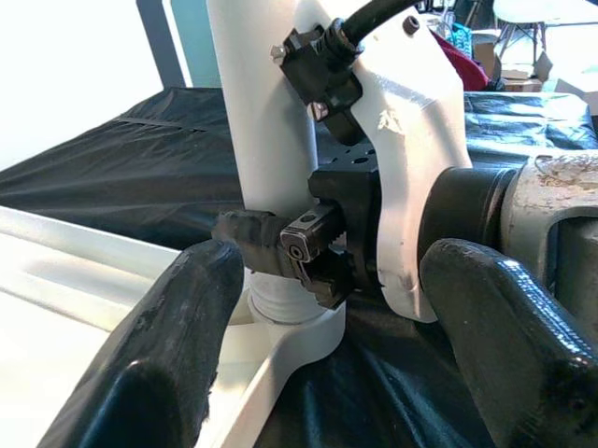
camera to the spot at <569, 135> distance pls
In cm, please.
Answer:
40.1 cm.
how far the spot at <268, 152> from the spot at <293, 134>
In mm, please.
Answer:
12 mm.
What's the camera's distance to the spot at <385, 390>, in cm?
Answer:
18.6 cm.
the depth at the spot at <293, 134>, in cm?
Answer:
15.4 cm.
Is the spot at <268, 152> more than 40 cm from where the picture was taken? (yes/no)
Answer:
No.
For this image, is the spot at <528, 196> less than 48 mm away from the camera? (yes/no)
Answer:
No.
